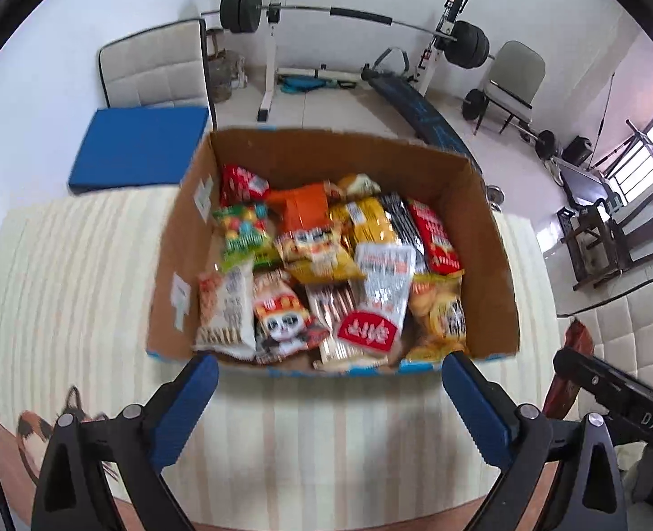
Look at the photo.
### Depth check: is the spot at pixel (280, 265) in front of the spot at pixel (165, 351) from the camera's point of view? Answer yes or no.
no

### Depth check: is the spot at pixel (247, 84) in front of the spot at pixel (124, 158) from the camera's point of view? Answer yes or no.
no

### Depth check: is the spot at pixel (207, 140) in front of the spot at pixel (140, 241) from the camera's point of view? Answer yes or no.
yes

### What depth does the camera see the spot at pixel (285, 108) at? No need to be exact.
154 centimeters

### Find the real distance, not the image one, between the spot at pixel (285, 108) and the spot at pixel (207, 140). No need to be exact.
154 centimeters

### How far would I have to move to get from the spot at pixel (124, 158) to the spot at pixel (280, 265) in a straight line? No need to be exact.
67 centimeters

